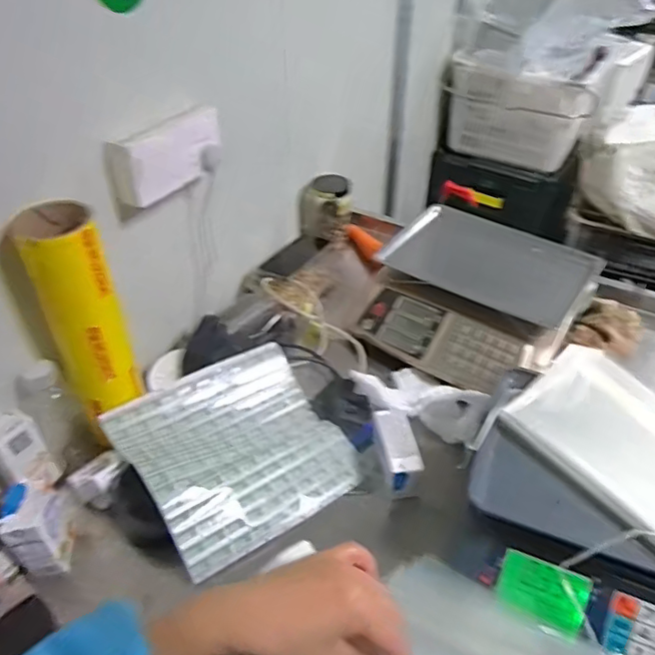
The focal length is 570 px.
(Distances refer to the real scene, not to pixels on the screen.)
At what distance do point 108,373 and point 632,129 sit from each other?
1.694 meters

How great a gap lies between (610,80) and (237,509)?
199.6 centimetres

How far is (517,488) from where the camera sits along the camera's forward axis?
2.088 ft

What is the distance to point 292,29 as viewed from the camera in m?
0.967

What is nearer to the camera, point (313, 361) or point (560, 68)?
point (313, 361)

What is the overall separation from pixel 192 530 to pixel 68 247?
0.355m

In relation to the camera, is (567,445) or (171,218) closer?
(567,445)

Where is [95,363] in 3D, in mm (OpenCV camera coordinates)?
(-294, 45, 718)

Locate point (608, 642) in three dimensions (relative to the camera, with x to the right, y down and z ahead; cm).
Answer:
(29.5, 33.0, 59.5)

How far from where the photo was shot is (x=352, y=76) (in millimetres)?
1223

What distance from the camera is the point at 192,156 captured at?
81.9 centimetres

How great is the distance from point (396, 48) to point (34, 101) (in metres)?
0.981

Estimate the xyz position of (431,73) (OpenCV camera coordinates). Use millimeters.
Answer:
(295, -722, 1613)

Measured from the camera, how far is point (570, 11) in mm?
1488

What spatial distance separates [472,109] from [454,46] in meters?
0.192

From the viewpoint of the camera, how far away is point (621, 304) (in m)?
1.059

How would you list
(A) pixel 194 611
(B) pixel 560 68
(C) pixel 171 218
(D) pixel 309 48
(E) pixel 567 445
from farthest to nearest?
(B) pixel 560 68
(D) pixel 309 48
(C) pixel 171 218
(E) pixel 567 445
(A) pixel 194 611

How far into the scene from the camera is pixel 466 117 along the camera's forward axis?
1.733m

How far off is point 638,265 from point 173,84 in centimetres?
133.4

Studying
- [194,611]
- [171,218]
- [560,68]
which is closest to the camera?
[194,611]

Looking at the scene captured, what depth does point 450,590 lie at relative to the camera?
2.698 feet

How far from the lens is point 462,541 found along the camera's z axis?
65.8cm

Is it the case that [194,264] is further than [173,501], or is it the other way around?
[194,264]
